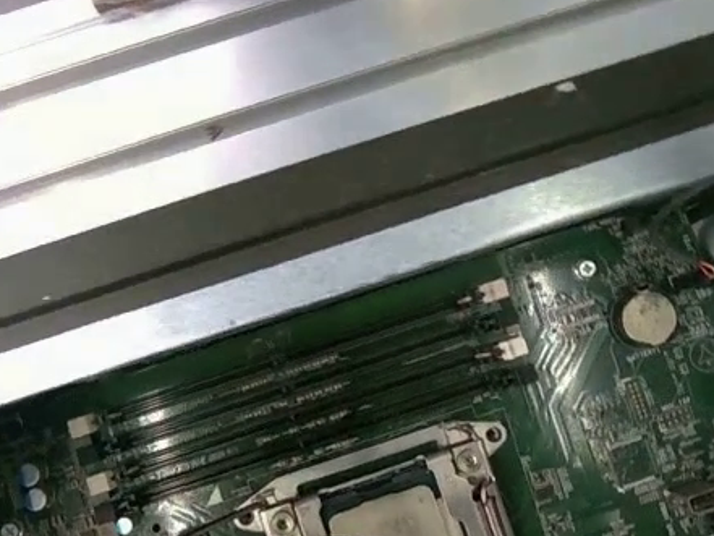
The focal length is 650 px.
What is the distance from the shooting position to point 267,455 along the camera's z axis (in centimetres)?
22.5

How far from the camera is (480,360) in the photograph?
232 mm

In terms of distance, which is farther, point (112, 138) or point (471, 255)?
point (112, 138)

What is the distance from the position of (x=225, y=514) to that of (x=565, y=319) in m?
0.14

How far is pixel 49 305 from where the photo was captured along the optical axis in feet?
0.27

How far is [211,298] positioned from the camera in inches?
3.32

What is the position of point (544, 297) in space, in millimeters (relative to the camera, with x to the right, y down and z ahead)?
(69, 11, 242)

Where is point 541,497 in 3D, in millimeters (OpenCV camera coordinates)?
(67, 84, 232)

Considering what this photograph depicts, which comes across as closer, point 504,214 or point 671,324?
point 504,214

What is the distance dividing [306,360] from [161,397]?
0.05 meters

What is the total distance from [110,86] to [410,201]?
21.8cm

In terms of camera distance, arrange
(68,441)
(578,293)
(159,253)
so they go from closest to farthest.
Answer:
1. (159,253)
2. (68,441)
3. (578,293)

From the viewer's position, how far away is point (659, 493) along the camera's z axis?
9.28 inches

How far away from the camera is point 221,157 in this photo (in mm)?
268

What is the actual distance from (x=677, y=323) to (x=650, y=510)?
69mm

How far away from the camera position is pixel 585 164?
9.1 cm

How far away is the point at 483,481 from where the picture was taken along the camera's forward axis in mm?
225

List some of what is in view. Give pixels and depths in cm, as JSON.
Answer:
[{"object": "lever", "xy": [190, 535], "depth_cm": 21.4}]
